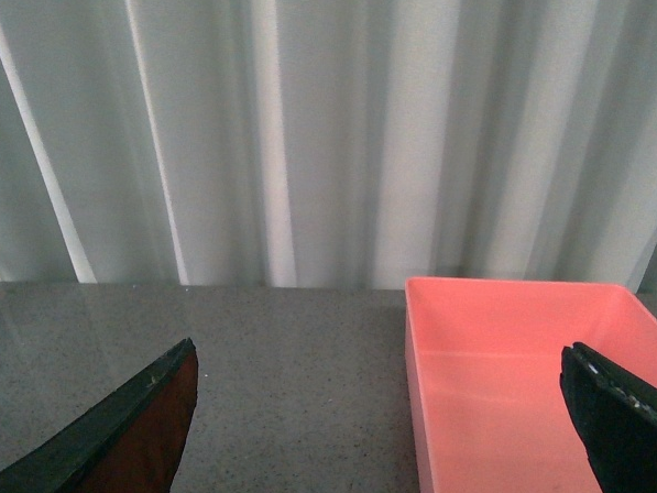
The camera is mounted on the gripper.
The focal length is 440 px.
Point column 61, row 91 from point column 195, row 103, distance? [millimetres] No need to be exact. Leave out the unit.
166
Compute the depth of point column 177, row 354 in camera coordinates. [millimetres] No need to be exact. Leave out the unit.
92
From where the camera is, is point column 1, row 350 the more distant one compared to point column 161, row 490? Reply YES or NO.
YES
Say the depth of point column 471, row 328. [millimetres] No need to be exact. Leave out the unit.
527
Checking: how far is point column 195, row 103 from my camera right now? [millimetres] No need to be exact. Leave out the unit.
565
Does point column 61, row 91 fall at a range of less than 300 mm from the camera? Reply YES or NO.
NO
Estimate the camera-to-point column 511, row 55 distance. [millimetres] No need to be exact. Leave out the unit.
546
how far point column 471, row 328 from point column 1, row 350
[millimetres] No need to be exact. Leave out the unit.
589
